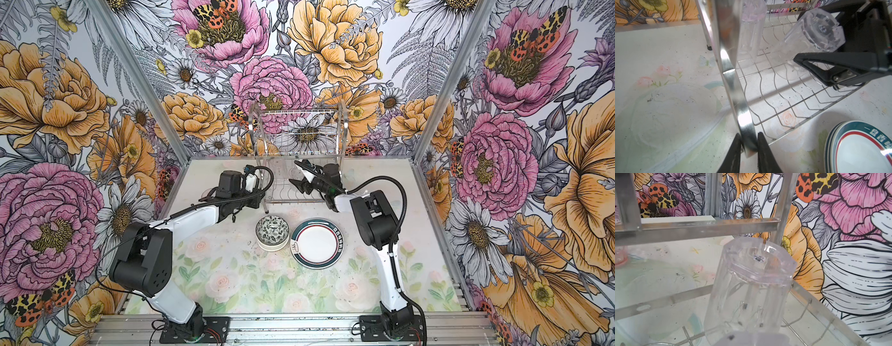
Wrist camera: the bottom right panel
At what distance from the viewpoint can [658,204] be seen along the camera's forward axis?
58.3 cm

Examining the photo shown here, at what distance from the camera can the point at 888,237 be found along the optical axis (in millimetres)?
250

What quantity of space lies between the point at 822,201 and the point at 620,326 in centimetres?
36.1

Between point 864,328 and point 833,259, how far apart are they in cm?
11.5

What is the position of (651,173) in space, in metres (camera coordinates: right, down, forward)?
(-0.296, -0.230, 0.536)

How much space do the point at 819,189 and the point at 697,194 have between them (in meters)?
0.447

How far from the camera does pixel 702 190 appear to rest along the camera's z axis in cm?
64.0

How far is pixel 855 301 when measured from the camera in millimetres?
299

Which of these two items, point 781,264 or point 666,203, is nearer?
point 781,264

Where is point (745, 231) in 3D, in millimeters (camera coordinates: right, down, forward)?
(-9, -27, 199)

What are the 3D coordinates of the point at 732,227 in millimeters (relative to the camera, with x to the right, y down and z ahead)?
(-22, -30, 190)

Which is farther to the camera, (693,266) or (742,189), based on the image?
(742,189)

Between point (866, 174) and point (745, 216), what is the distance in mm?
334

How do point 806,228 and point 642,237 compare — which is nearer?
point 642,237

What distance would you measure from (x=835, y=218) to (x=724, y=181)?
423 mm

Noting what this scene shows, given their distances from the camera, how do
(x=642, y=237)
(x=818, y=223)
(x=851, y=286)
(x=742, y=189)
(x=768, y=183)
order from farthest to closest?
(x=742, y=189)
(x=768, y=183)
(x=818, y=223)
(x=851, y=286)
(x=642, y=237)

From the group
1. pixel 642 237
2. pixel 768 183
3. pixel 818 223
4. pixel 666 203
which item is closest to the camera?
pixel 642 237

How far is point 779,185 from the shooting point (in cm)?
40.9

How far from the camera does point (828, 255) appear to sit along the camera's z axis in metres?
0.330

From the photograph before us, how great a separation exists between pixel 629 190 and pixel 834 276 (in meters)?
0.311

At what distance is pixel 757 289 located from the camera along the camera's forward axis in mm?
142

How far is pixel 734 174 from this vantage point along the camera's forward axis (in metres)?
0.559

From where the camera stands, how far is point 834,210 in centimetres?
30.9
